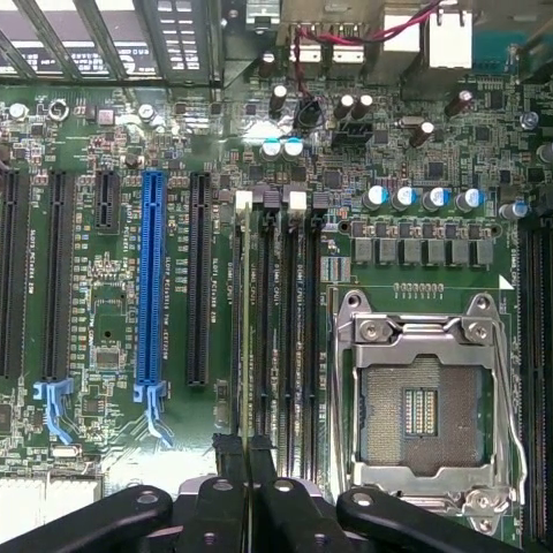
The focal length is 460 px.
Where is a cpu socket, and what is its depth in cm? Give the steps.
Position in the image: (436, 437)
Endpoints: (352, 420), (511, 402)
Apparent size = sqrt((511 - 352)^2 + (420 - 402)^2) = 160 px
True size: about 6.9 cm
Distance = focal length * true size / apparent size = 460 * 6.9 / 160 = 19.8 cm
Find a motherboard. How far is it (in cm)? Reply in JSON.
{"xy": [254, 264], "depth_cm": 19.9}
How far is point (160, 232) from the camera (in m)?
0.195
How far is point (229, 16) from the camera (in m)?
0.179
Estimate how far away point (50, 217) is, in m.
0.201
